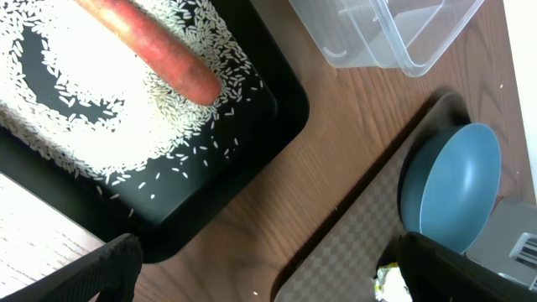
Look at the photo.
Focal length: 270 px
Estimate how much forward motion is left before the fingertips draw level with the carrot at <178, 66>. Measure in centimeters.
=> 13
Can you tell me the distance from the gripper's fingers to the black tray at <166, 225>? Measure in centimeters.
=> 16
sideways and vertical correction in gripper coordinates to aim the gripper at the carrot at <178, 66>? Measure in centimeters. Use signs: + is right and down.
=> [-6, -4]
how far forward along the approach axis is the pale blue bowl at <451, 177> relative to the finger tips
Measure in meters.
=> 0.30
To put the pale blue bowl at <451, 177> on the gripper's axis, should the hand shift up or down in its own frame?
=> down
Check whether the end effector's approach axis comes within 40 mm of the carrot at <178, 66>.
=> no
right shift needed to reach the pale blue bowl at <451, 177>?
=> yes
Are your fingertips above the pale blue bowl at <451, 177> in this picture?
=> no
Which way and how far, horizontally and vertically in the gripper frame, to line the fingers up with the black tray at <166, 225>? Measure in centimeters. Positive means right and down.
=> [-9, 8]
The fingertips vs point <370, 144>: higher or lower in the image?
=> lower
